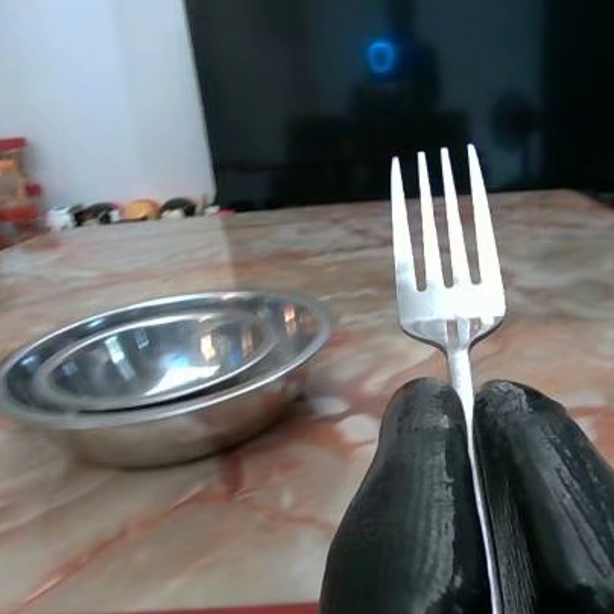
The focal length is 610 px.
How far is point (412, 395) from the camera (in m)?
0.091
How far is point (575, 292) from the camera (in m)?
0.499
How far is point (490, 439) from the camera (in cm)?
8.2
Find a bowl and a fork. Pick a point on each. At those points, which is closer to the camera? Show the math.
Bowl: at (160, 374), depth ≈ 32.8 cm
Fork: at (452, 307), depth ≈ 12.9 cm
Comparison: 12.9 < 32.8
Answer: fork
